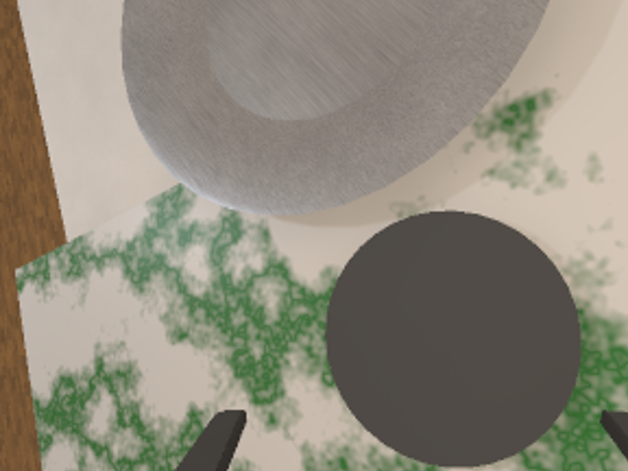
<question>In which lateral direction, left or right, does the plate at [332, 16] sit relative to the gripper?</question>
<answer>Looks like left.</answer>
<question>What's the straight-line gap from fingertip to the coaster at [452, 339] (mm)?</question>
<answer>Around 43 mm to the coaster.</answer>
<question>Test item: indicate whether pixel [502, 245] is located left or right of the gripper.</question>
<answer>The answer is right.</answer>
<question>fingertips to the plate, forward component along the approach axis only (mm)?</question>
<answer>That'd be 115 mm.</answer>
<question>Let me know the depth of pixel [502, 245]. Report lengths in mm.</question>
<answer>I'd estimate 142 mm.</answer>
